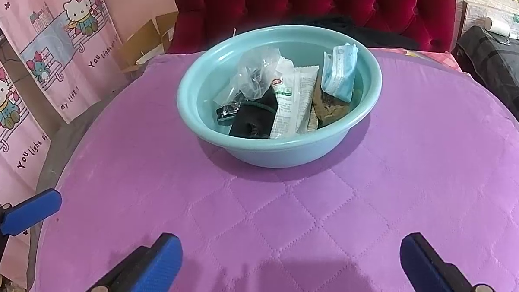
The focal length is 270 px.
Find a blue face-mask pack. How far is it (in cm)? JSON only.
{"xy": [339, 71], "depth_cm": 33.0}
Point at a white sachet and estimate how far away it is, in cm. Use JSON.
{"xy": [292, 105], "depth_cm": 34.7}
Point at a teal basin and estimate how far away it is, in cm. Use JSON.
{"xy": [194, 84], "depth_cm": 35.4}
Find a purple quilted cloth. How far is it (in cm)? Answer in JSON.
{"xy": [320, 204], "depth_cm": 31.3}
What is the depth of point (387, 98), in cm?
41.2
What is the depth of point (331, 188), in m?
0.32
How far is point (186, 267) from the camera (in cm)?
27.6
